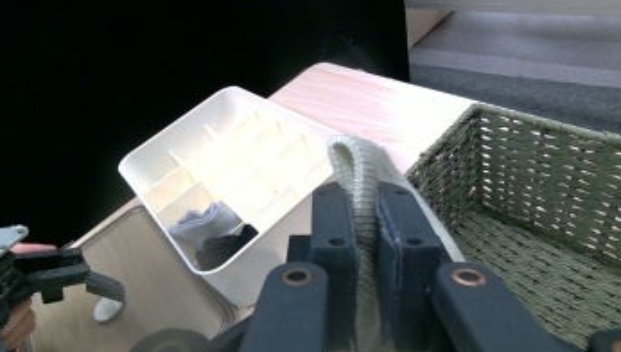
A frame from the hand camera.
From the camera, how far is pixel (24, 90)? 1.069m
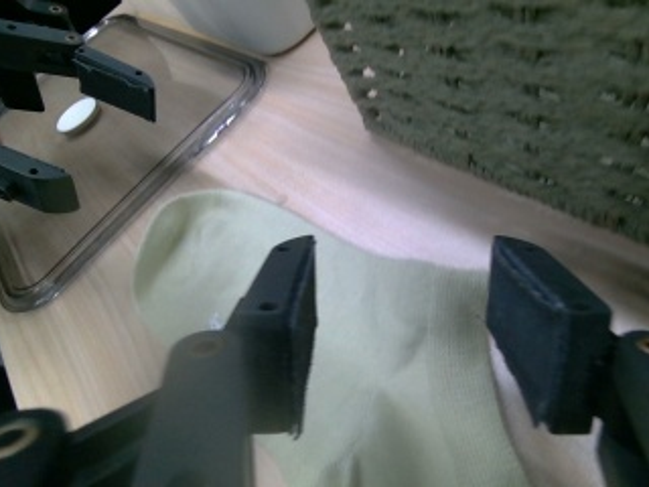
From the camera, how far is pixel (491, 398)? 0.124m
